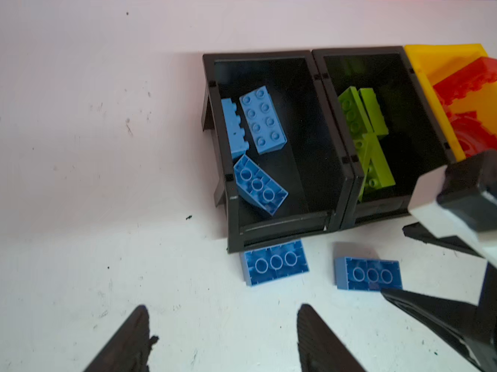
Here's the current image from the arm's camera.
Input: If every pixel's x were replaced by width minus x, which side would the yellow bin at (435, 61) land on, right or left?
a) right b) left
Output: b)
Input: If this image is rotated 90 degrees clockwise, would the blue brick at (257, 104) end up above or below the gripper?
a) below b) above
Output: a)
